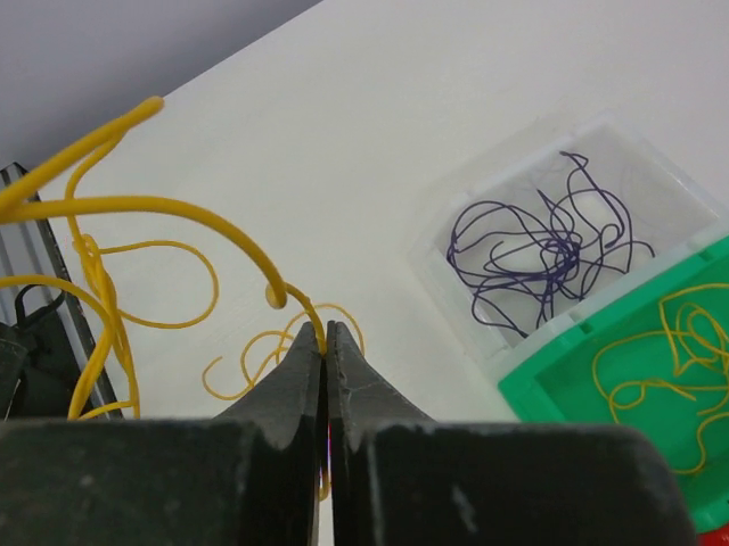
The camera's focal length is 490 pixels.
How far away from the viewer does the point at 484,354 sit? 14.0 inches
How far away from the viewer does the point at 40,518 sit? 1.1 inches
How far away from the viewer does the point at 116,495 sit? 1.2 inches
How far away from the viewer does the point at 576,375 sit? 14.6 inches
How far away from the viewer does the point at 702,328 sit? 13.9 inches
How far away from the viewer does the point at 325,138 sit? 19.6 inches
